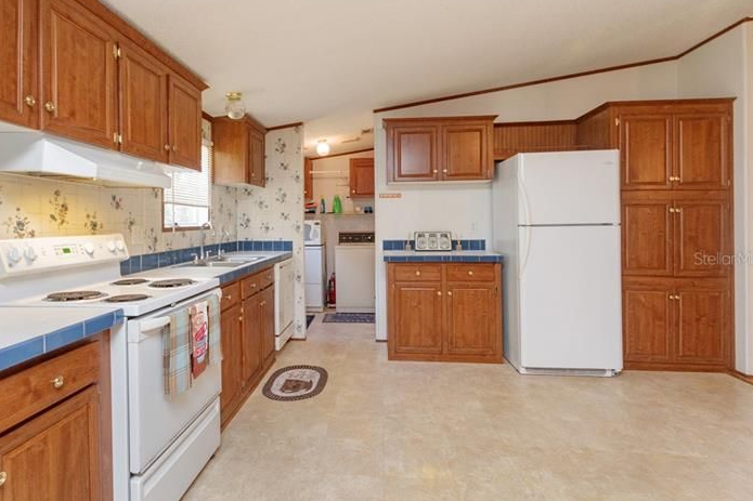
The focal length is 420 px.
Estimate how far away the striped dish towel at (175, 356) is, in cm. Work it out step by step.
Opposite edges: (175, 310), (178, 394)
True size ≈ 34.1 cm
Size in pixels = sqrt((178 - 175)^2 + (394 - 310)^2) = 84 px
Depth = focal length * true size / size in pixels = 420 * 34.1 / 84 = 170.5 cm
